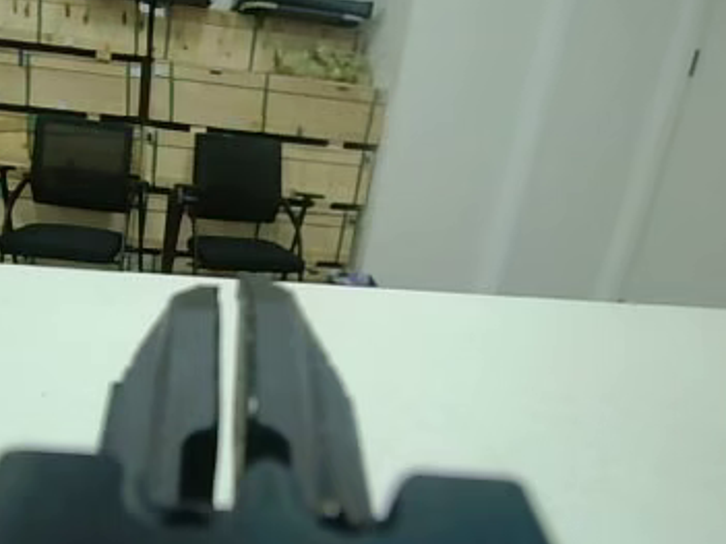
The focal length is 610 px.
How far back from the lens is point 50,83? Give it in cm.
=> 251.7 cm
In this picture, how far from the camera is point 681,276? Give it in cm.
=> 263.3 cm
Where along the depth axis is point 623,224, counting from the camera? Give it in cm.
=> 290.2 cm
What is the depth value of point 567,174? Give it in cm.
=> 281.1 cm
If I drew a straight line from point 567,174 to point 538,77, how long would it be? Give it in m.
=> 0.408 m
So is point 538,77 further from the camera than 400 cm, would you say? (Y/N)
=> N
